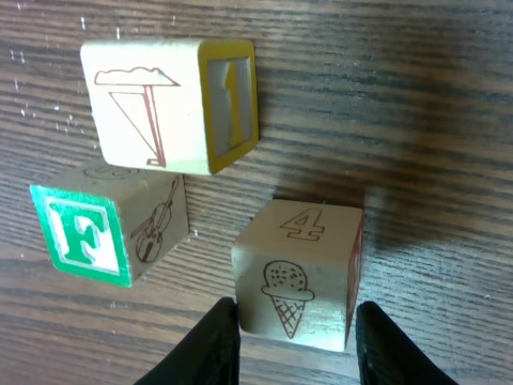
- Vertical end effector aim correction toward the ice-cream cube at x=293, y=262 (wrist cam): Up
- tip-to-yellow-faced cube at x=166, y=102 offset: Left by 31 mm, up by 57 mm and forward by 5 mm
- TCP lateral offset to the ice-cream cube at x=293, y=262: Left by 3 mm
